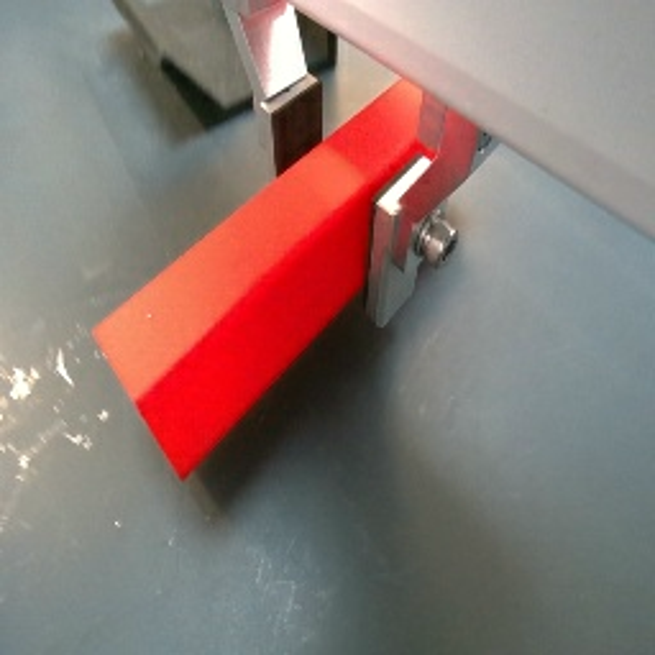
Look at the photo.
Query: In terms of distance to the camera, which is greater: the point at [95, 246] or the point at [392, 569]?
Result: point at [95, 246]
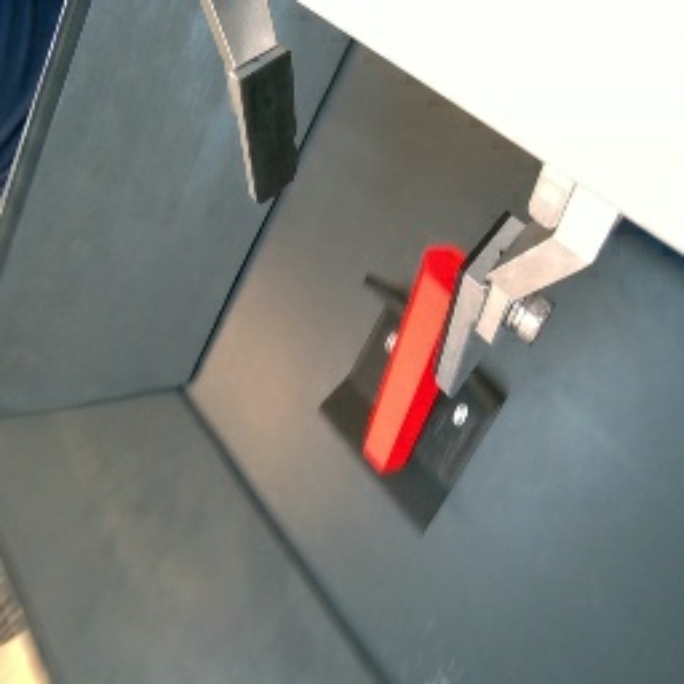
Query: In terms of distance to the camera, which is greater: the point at [533, 407] or the point at [38, 145]?
Result: point at [38, 145]
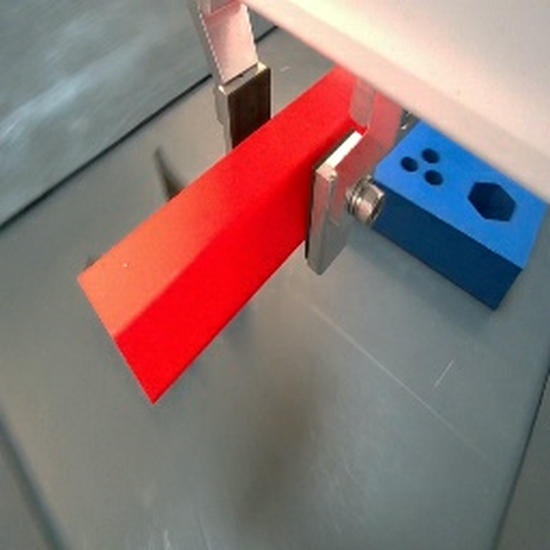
Query: In terms of distance to the camera, which is greater: the point at [404, 63] or the point at [226, 183]?
Result: point at [226, 183]
